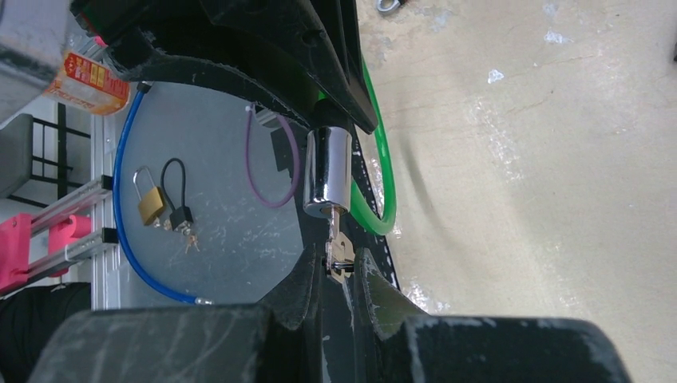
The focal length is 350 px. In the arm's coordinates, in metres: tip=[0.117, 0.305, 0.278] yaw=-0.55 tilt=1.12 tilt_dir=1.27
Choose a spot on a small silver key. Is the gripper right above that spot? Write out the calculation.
Small silver key: pixel (339, 251)
Spot straight below the gripper: (450, 272)
Error right in the picture: about 0.008 m, after correcting for the viewing angle (in raw pixels, the point is left of the landing spot)
Error up in the picture: about 0.000 m
Picture right, in the arm's axes = (cos(yaw), sin(yaw)) = (cos(-0.55), sin(-0.55)) = (0.853, -0.523)
Picture up, in the arm's axes = (-sin(yaw), cos(yaw)) = (0.523, 0.853)
Move = error right * picture right + error up * picture up = 0.008 * (0.853, -0.523) + 0.000 * (0.523, 0.853) = (0.007, -0.004) m
Goal = tip + move = (0.117, 0.305) + (0.007, -0.004) = (0.124, 0.301) m
Length of the move = sqrt(0.007^2 + (-0.004)^2) = 0.008 m
Lined up (within 0.02 m)? 0.008 < 0.02, so yes
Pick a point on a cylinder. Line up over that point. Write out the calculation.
Cylinder: pixel (327, 175)
Spot straight below the gripper: (450, 272)
Error right in the picture: about -0.004 m
Error up in the picture: about 0.036 m
Picture right, in the arm's axes = (cos(yaw), sin(yaw)) = (cos(-0.55), sin(-0.55)) = (0.853, -0.523)
Picture up, in the arm's axes = (-sin(yaw), cos(yaw)) = (0.523, 0.853)
Move = error right * picture right + error up * picture up = -0.004 * (0.853, -0.523) + 0.036 * (0.523, 0.853) = (0.015, 0.033) m
Goal = tip + move = (0.117, 0.305) + (0.015, 0.033) = (0.132, 0.338) m
Length of the move = sqrt(0.015^2 + 0.033^2) = 0.036 m
Lined up before moving (within 0.02 m)? 0.036 >= 0.02, so no
